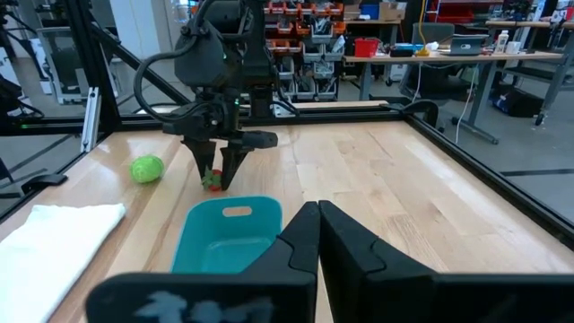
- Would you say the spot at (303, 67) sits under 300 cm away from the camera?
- yes
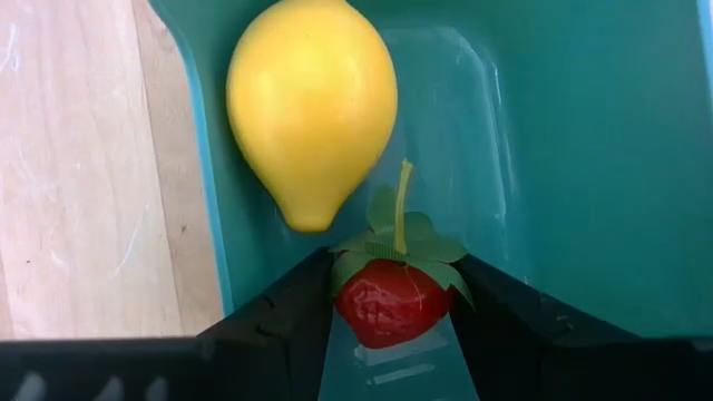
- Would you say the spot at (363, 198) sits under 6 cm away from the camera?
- no
